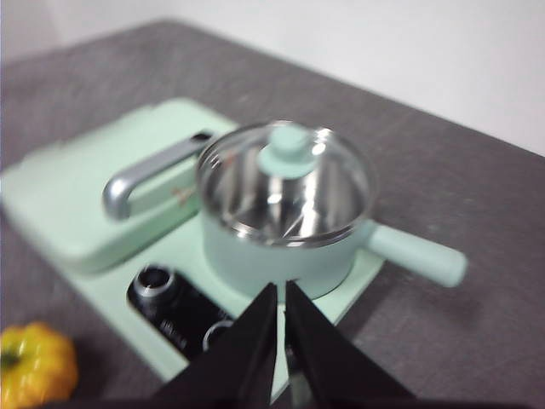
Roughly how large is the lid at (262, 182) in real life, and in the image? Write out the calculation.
Real size ≈ 15.3 cm
Edges: (197, 181), (374, 186)
Size in pixels = √((374 − 197)² + (186 − 181)²) = 177 px
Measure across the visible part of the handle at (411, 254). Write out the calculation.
Real size ≈ 2.7 cm
Edges: (407, 267), (418, 238)
Size in pixels = √((418 − 407)² + (267 − 238)²) = 31 px
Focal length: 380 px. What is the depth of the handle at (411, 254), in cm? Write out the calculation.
Depth = focal length × real size / size in pixels = 380 × 2.7 / 31 = 33.1 cm
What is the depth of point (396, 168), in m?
0.599
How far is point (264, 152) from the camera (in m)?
0.328
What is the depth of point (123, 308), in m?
0.331
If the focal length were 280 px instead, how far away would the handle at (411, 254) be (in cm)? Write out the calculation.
Depth = focal length × real size / size in pixels = 280 × 2.7 / 31 = 24.4 cm
